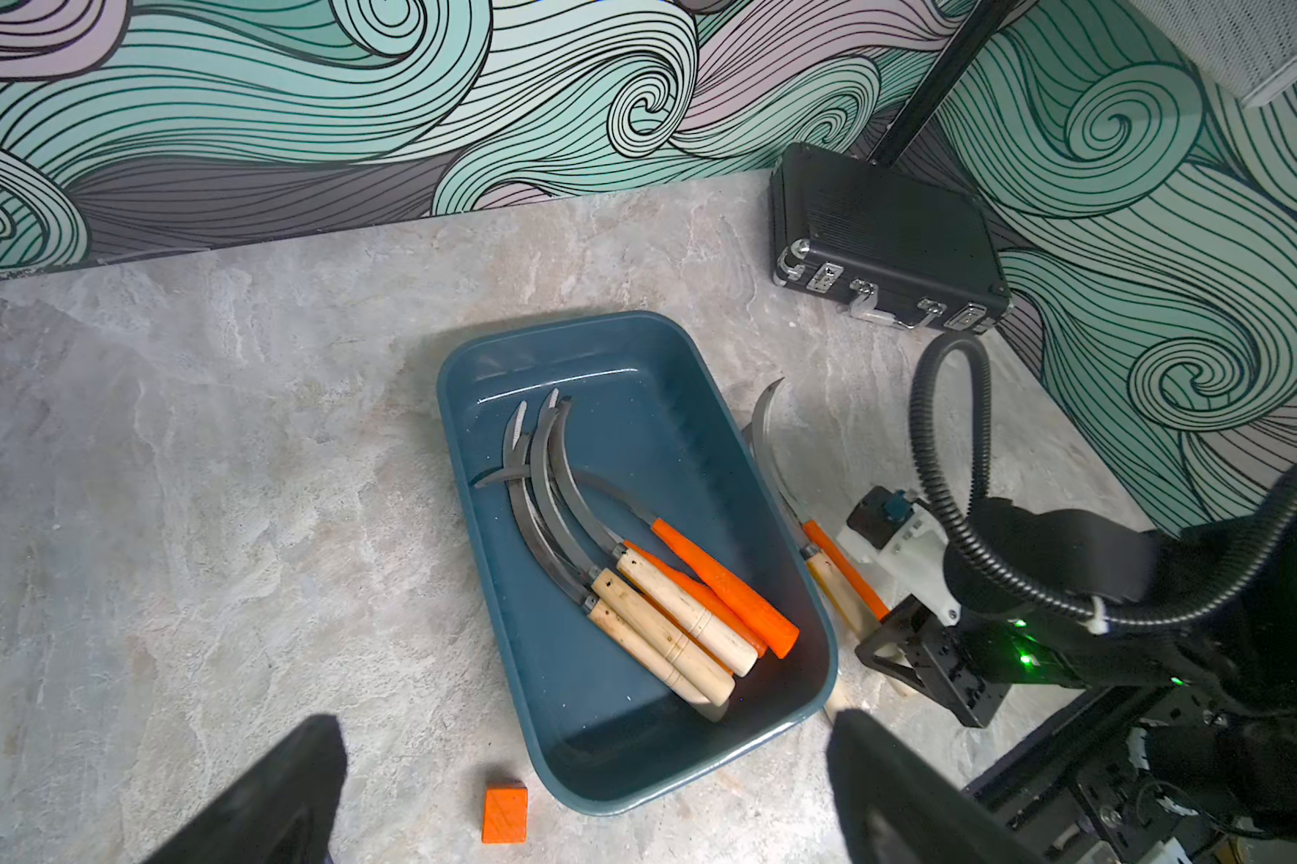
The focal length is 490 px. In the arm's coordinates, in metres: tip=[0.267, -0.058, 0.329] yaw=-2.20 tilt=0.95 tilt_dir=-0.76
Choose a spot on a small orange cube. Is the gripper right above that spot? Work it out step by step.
Small orange cube: pixel (508, 800)
Spot straight below the gripper: (516, 714)
Error right in the image ≈ 0.000 m
Error up in the image ≈ -0.049 m
Image right, in the arm's axes = (cos(yaw), sin(yaw)) = (cos(-2.20), sin(-2.20)) = (-0.589, -0.808)
Image up, in the arm's axes = (-sin(yaw), cos(yaw)) = (0.808, -0.589)
Move = error right × image right + error up × image up = 0.000 × (-0.589, -0.808) + (-0.049) × (0.808, -0.589) = (-0.040, 0.029) m
Target = tip + move = (0.267, -0.058) + (-0.040, 0.029) = (0.227, -0.029) m
Distance to move = √((-0.040)² + 0.029²) = 0.049 m
Lined up (within 0.02 m)? 0.049 ≥ 0.02, so no
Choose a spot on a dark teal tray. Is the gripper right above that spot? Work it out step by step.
Dark teal tray: pixel (616, 739)
Spot straight below the gripper: (516, 714)
Error right in the image ≈ 0.082 m
Error up in the image ≈ -0.017 m
Image right, in the arm's axes = (cos(yaw), sin(yaw)) = (cos(-2.20), sin(-2.20)) = (-0.589, -0.808)
Image up, in the arm's axes = (-sin(yaw), cos(yaw)) = (0.808, -0.589)
Move = error right × image right + error up × image up = 0.082 × (-0.589, -0.808) + (-0.017) × (0.808, -0.589) = (-0.062, -0.056) m
Target = tip + move = (0.267, -0.058) + (-0.062, -0.056) = (0.205, -0.114) m
Distance to move = √((-0.062)² + (-0.056)²) = 0.084 m
Lined up (within 0.02 m)? 0.084 ≥ 0.02, so no
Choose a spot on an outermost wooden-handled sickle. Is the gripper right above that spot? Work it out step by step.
Outermost wooden-handled sickle: pixel (674, 645)
Spot straight below the gripper: (516, 714)
Error right in the image ≈ 0.127 m
Error up in the image ≈ 0.045 m
Image right, in the arm's axes = (cos(yaw), sin(yaw)) = (cos(-2.20), sin(-2.20)) = (-0.589, -0.808)
Image up, in the arm's axes = (-sin(yaw), cos(yaw)) = (0.808, -0.589)
Move = error right × image right + error up × image up = 0.127 × (-0.589, -0.808) + 0.045 × (0.808, -0.589) = (-0.038, -0.129) m
Target = tip + move = (0.267, -0.058) + (-0.038, -0.129) = (0.229, -0.187) m
Distance to move = √((-0.038)² + (-0.129)²) = 0.134 m
Lined up (within 0.02 m)? 0.134 ≥ 0.02, so no
